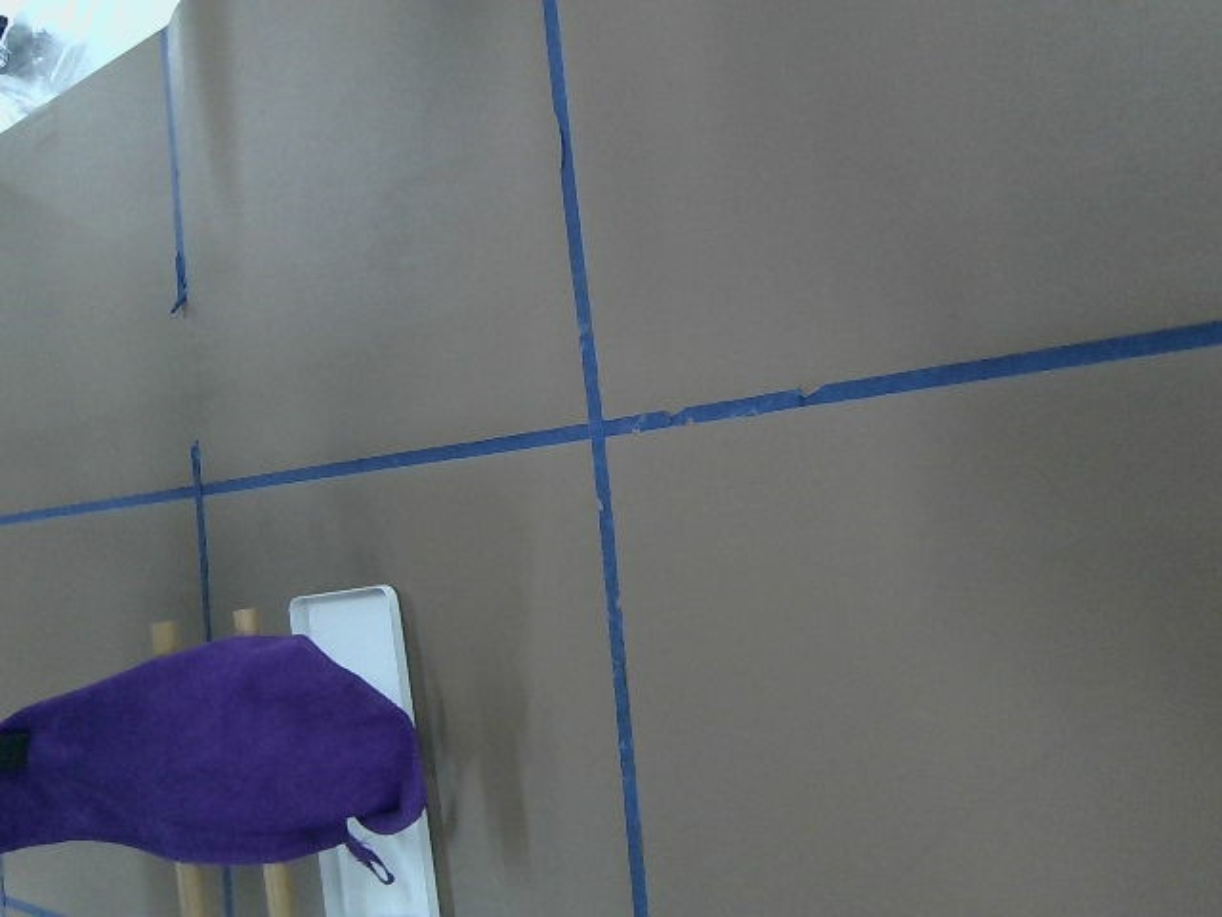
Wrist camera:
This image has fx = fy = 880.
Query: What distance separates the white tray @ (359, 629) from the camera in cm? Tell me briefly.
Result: Estimated at 63.1 cm.
